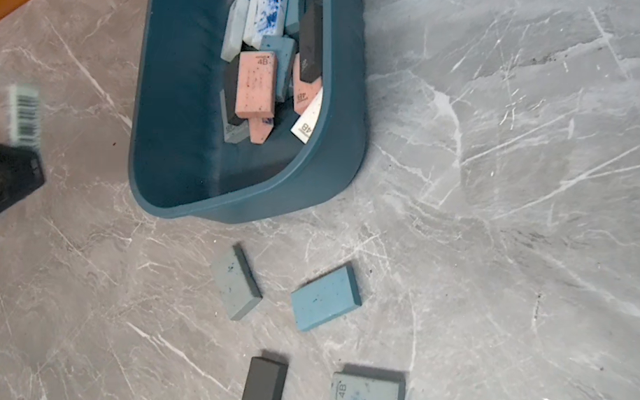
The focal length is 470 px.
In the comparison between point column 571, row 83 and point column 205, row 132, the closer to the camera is point column 571, row 83.
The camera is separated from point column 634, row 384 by 195 millimeters.
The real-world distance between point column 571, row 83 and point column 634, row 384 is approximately 155 millimeters.
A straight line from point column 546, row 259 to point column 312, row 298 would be 146 millimeters long.
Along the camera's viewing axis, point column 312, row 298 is 304 millimeters out.
